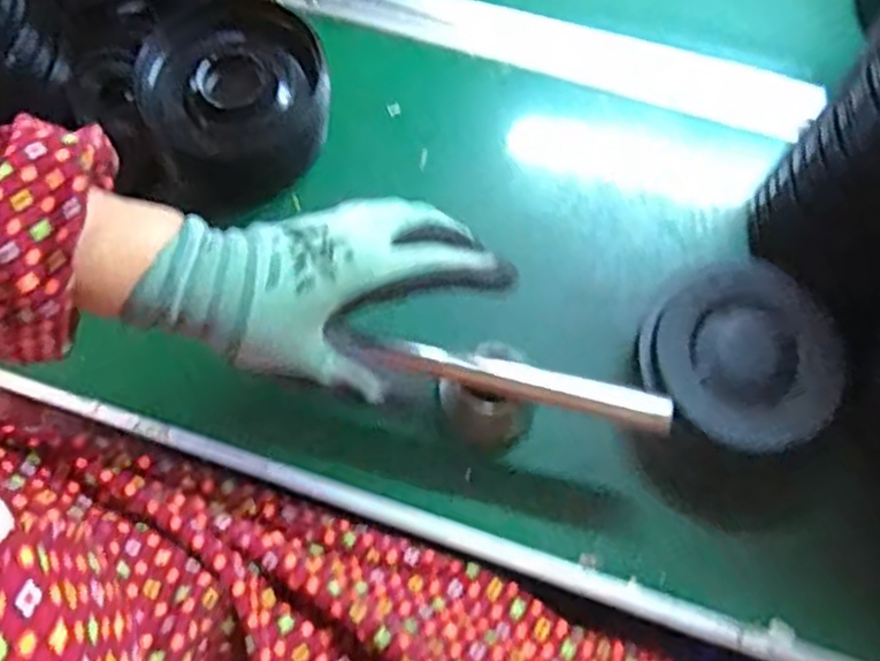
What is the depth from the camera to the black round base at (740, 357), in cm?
49.9
